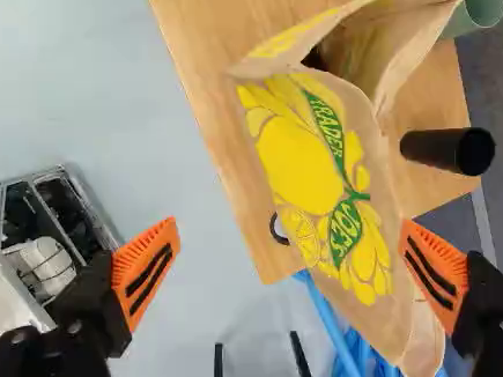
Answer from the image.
Horizontal direction for moving the tan jute bag near (312, 128) to the black cylinder? (left/right) -> Right.
Is the black cylinder narrower than 18 cm or not? -> Yes.
